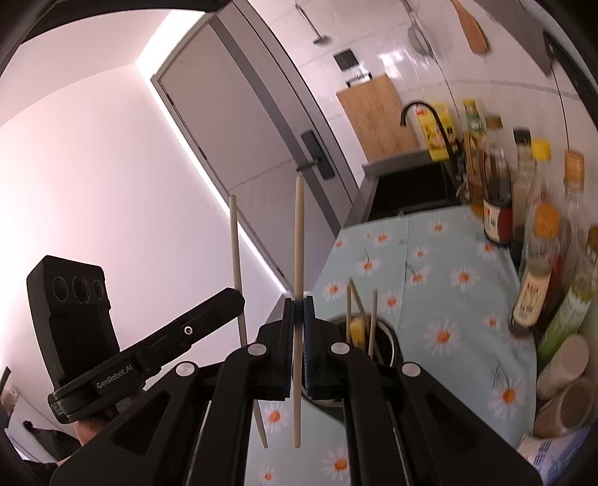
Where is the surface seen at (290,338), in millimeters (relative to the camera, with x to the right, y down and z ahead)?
(-2, 37, 89)

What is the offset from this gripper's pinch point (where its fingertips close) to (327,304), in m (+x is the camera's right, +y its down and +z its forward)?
(0.068, 0.088, 0.360)

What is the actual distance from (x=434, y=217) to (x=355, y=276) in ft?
0.913

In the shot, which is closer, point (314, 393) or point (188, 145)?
point (314, 393)

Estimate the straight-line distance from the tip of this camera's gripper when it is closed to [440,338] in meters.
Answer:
0.297

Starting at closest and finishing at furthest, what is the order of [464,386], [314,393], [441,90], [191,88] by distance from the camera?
[314,393], [464,386], [441,90], [191,88]

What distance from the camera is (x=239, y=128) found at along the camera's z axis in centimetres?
117.7

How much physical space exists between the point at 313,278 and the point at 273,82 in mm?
1383

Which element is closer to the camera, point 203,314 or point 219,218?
point 203,314

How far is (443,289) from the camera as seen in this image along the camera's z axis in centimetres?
35.7

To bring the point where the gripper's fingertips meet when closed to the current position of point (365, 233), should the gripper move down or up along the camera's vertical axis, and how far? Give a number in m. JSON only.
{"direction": "up", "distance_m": 0.079}

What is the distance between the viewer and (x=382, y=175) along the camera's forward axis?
0.942 m

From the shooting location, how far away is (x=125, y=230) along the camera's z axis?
105.2cm

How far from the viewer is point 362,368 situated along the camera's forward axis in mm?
68

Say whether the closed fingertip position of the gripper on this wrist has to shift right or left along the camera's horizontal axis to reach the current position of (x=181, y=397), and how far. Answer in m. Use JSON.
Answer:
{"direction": "left", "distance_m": 0.036}

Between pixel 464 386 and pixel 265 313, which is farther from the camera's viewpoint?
pixel 265 313

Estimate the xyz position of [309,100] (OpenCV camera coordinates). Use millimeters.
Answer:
(62, -699, 927)

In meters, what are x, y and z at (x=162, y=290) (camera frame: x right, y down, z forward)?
(-0.817, 0.258, 1.207)

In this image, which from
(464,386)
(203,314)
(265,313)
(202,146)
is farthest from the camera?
(265,313)

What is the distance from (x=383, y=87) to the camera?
73.5 cm

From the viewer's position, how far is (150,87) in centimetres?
110.0

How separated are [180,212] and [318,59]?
1.200 m

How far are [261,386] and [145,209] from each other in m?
1.449

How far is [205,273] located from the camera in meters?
1.463

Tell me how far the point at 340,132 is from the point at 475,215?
29.60 inches

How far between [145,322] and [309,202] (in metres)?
1.227

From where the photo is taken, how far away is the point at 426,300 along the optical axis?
0.363 meters
